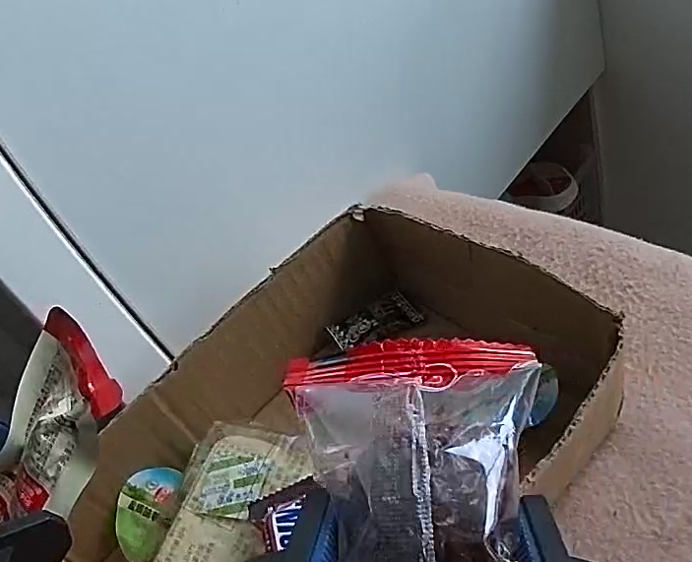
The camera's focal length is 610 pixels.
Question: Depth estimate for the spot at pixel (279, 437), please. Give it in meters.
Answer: 0.251 m.

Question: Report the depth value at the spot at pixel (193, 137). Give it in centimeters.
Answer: 32.5 cm.

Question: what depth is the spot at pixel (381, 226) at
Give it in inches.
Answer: 12.5 in.

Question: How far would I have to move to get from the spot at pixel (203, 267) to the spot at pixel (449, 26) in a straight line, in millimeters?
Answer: 276 mm.

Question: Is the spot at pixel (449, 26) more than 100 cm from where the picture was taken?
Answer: No.

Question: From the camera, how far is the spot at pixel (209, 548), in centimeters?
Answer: 22.6 cm.

